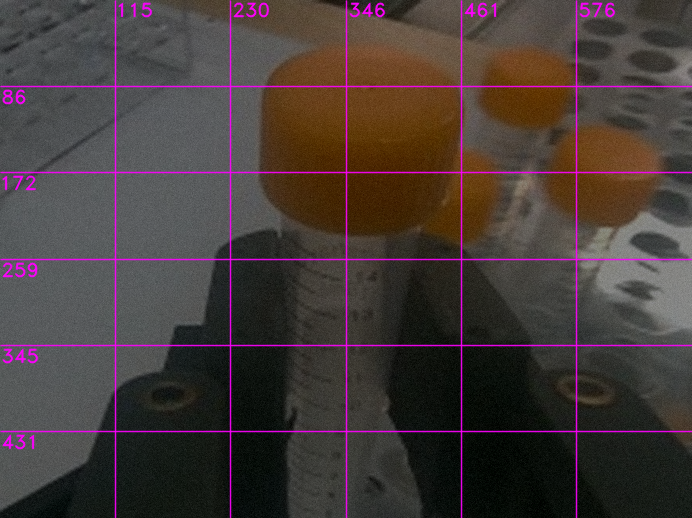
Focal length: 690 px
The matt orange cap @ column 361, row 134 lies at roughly fifty-eight millimetres from the camera.
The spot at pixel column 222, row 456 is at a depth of sixty-three millimetres.
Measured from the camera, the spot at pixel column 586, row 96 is two hundred sixty-seven millimetres away.
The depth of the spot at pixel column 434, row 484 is eighty-one millimetres.
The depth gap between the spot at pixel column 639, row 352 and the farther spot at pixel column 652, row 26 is one hundred thirty-five millimetres.
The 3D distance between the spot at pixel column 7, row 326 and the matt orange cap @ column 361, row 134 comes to two hundred fifty millimetres.
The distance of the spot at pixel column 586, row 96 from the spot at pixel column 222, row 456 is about two hundred forty-one millimetres.
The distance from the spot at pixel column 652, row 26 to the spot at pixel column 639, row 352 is one hundred ninety-one millimetres.
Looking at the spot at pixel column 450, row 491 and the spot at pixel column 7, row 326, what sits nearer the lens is the spot at pixel column 450, row 491.
